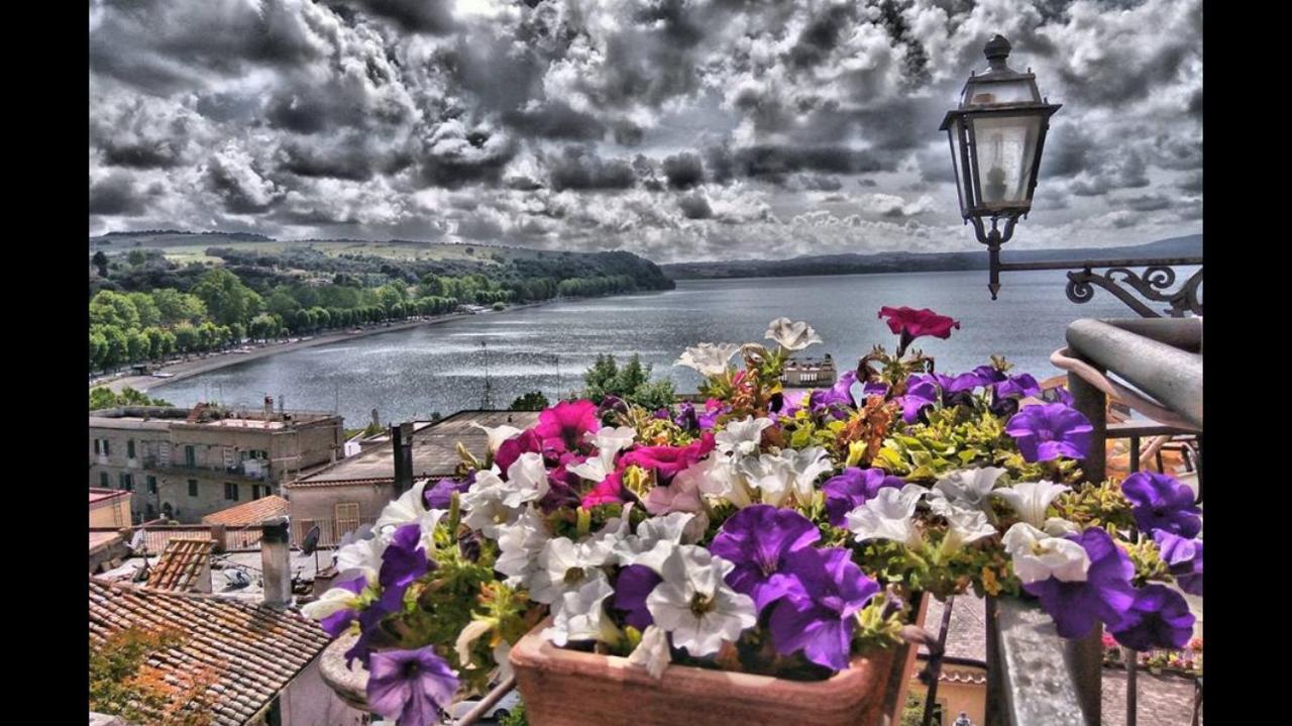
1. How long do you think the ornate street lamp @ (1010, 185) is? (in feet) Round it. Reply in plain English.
3 ft.
